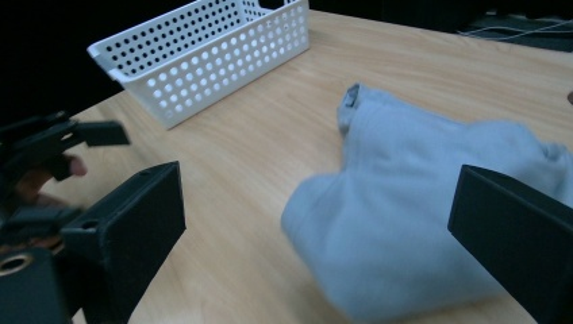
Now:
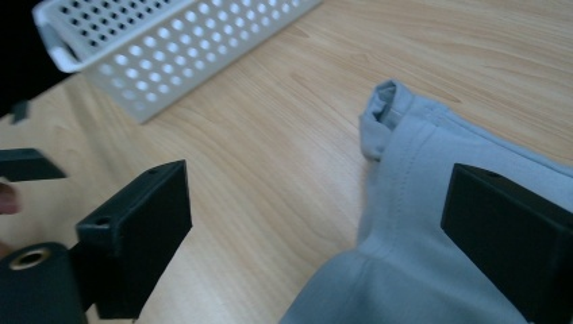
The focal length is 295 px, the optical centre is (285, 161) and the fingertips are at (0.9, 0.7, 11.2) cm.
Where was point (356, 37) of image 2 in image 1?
[334, 70]
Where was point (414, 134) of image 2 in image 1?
[369, 109]
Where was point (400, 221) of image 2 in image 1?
[363, 156]
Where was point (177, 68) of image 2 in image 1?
[201, 87]
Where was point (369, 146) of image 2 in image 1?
[343, 121]
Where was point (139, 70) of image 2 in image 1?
[174, 86]
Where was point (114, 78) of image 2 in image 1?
[155, 90]
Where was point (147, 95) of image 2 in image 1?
[177, 106]
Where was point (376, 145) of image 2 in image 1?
[347, 118]
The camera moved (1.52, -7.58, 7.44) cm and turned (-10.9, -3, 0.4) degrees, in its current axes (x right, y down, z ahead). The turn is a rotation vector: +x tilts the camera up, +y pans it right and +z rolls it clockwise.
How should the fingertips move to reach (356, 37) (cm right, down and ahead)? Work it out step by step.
In image 1: (334, 70)
Lens distortion: small
Corrected for the turn = (334, 70) rotated by (10.9, 3, -0.4) degrees = (354, 2)
Shift in y = 2 − 37 = -35 px
Pixels from centre = 2 − 161 = -159 px
Depth = (focal length × move down − pixels from centre × move ahead) ÷ shift = (295 × (-7.58) − (-159) × 7.44) ÷ (-35) = (-2236.1 − (-1182.96)) ÷ (-35) = -1053.14 ÷ (-35) = 30.1 cm
Right of the camera ≈ 7.3 cm
Down from the camera ≈ -12.8 cm
From the fingertips = (right, down, depth) − fingertips = (7.3, -12.8, 30.1) − (0.9, 0.7, 11.2) = (6.4, -13.5, 18.9) cm
Is that point where the fingertips would close? no
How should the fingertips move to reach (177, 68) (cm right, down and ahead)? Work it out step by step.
In image 1: (201, 87)
Lens distortion: small
Corrected for the turn = (201, 87) rotated by (10.9, 3, -0.4) degrees = (212, 26)
Shift in y = 26 − 68 = -42 px
Pixels from centre = 26 − 161 = -135 px
Depth = (focal length × move down − pixels from centre × move ahead) ÷ shift = (295 × (-7.58) − (-135) × 7.44) ÷ (-42) = (-2236.1 − (-1004.4)) ÷ (-42) = -1231.7 ÷ (-42) = 29.3 cm
Right of the camera = (x − centre x) × depth ÷ focal length = (177 − 285) × 29.3 ÷ 295 = -10.7 cm
Down from the camera = (y − centre y) × depth ÷ focal length = (68 − 161) × 29.3 ÷ 295 = -9.2 cm
From the fingertips = (right, down, depth) − fingertips = (-10.7, -9.2, 29.3) − (0.9, 0.7, 11.2) = (-11.6, -9.9, 18.1) cm
Is that point where the fingertips would close? no
